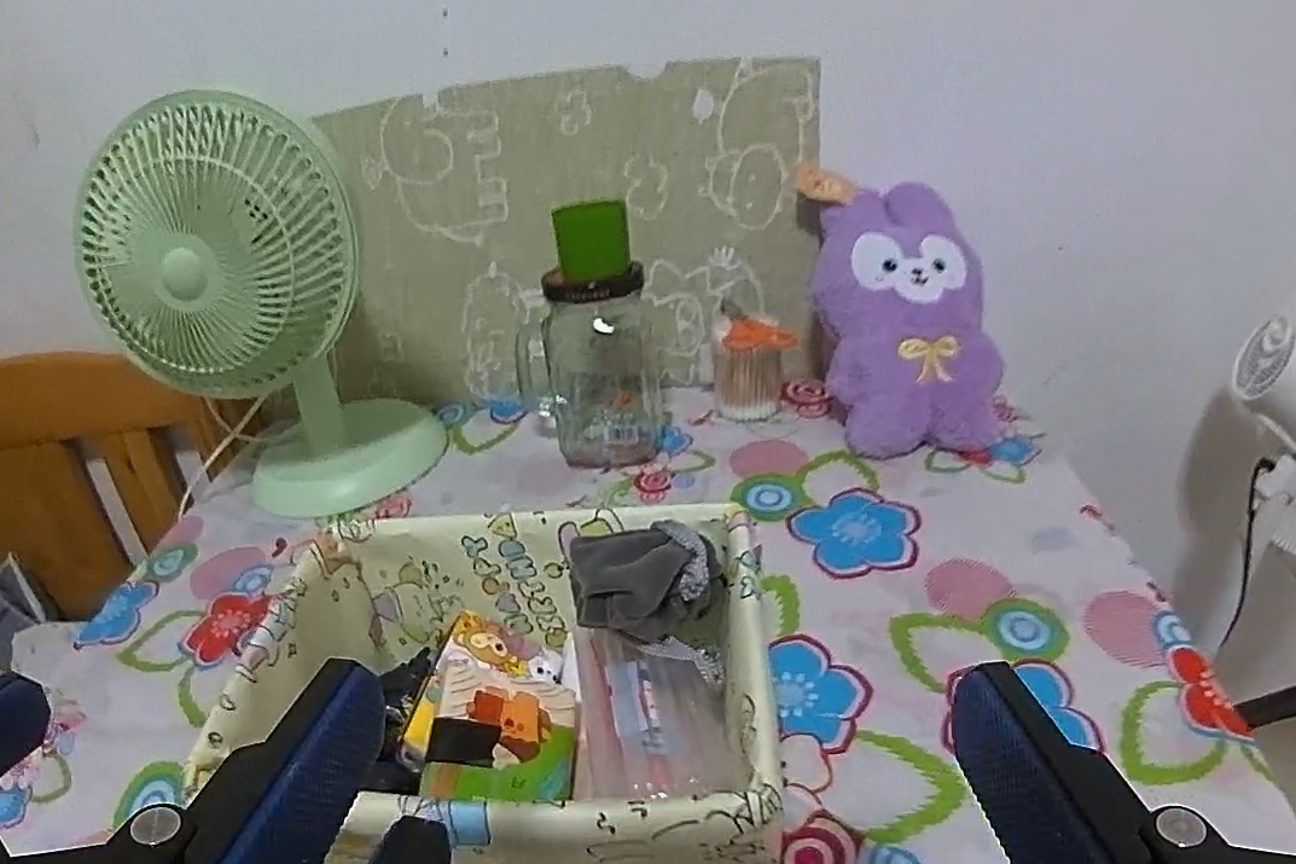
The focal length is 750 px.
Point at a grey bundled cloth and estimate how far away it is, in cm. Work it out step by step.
Location: (641, 586)
Edge pixels: (575, 598), (720, 570)
Size in pixels = sqrt((720 - 575)^2 + (598 - 570)^2) = 148 px
Physical size: about 5.7 cm
Depth = focal length * physical size / size in pixels = 750 * 5.7 / 148 = 28.9 cm
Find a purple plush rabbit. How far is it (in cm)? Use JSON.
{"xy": [896, 276], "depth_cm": 51.8}
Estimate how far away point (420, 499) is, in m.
0.53
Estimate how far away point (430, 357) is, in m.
0.66
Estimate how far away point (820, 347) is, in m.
0.65
